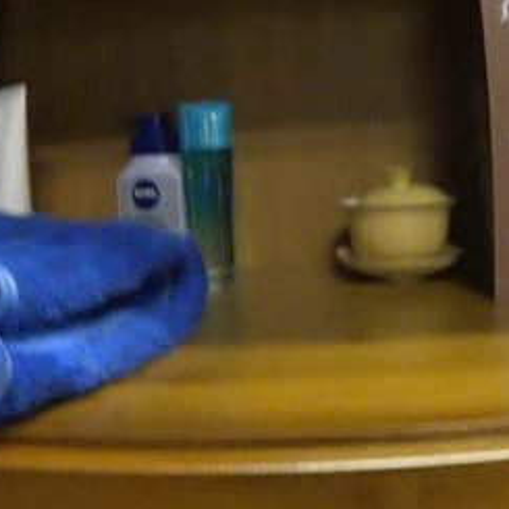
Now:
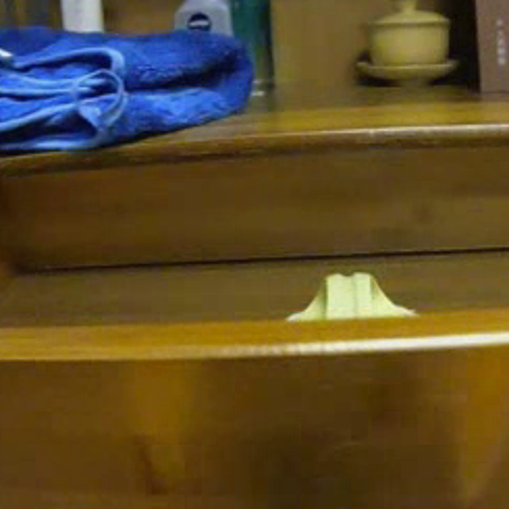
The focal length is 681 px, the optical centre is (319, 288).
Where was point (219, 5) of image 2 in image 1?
[169, 170]
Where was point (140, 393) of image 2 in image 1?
moved
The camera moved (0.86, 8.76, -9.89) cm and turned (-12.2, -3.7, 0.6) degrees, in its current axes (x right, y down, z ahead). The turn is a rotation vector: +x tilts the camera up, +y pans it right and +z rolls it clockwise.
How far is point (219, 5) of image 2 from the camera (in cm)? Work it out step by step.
Match in image 1: (169, 170)
Lens distortion: too large to triangulate
Depth by eye ~ 53.7 cm
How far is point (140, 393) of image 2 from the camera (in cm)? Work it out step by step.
Match in image 1: it moved, so can't triangulate
Depth by eye ~ 12.8 cm
